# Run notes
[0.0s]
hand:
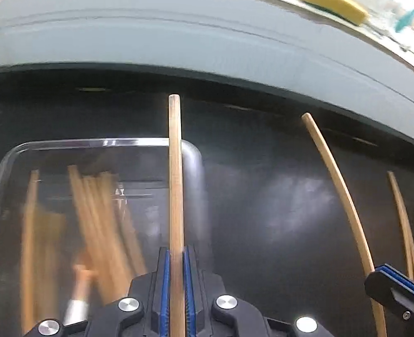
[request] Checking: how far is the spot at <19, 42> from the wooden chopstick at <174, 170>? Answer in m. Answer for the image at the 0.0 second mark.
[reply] Roughly 0.344 m.
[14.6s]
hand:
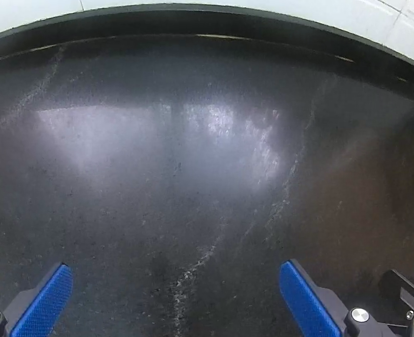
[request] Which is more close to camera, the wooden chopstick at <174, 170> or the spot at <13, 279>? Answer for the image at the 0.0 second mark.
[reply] The wooden chopstick at <174, 170>.
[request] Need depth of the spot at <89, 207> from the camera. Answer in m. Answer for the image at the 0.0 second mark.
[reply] Roughly 0.235 m.
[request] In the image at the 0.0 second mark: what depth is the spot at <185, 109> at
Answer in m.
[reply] Roughly 0.354 m.
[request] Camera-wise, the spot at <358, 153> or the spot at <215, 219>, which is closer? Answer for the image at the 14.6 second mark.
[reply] The spot at <215, 219>.
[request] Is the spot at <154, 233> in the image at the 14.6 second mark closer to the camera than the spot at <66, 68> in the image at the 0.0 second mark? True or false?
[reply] True.
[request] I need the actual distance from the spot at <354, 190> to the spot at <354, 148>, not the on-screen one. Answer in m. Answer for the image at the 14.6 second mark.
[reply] Roughly 0.053 m.
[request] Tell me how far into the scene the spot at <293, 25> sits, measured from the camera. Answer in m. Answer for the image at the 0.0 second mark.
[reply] Roughly 0.274 m.
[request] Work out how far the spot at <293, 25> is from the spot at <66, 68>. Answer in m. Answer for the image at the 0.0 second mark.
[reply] Roughly 0.312 m.
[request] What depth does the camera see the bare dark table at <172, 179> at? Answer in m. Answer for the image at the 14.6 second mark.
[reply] Roughly 0.217 m.
